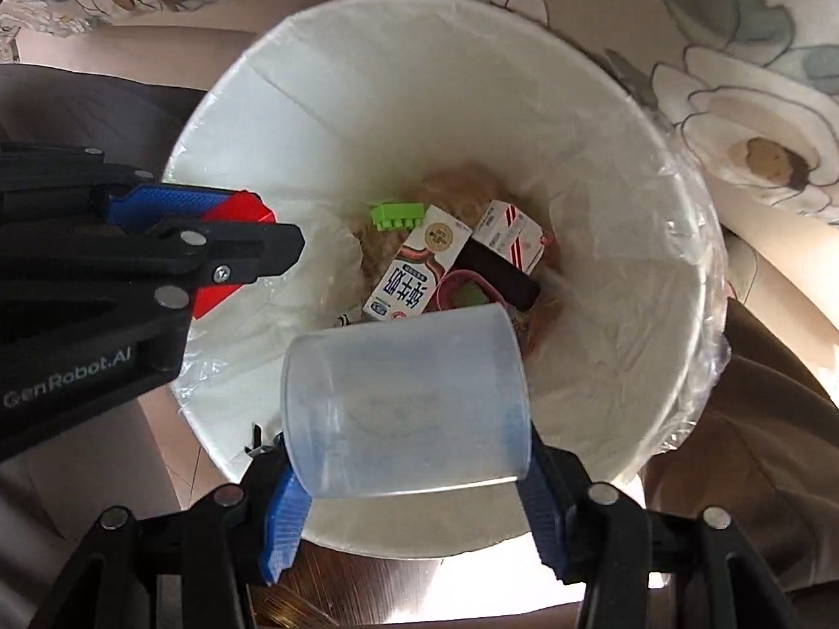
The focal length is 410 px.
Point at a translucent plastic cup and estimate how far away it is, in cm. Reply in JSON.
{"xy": [405, 401], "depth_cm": 8.7}
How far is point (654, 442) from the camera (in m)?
0.127
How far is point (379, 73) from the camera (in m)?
0.180
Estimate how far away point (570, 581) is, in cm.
6.3
